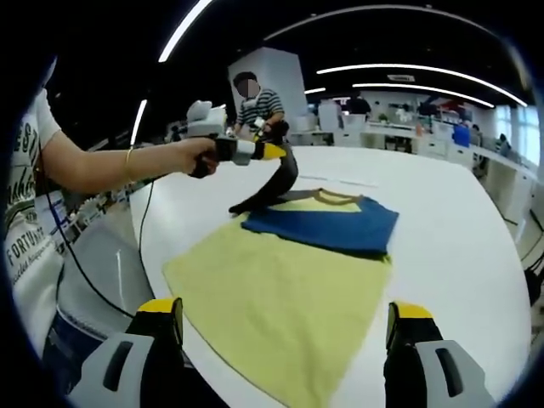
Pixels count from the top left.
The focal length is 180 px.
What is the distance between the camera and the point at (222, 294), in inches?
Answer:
9.5
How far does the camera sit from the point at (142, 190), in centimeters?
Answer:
118.7
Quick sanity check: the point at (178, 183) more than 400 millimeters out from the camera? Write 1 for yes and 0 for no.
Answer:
1
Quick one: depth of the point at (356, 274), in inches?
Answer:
8.9
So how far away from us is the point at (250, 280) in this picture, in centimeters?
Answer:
25.7
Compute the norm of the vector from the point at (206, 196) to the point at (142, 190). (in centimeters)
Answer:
106.4
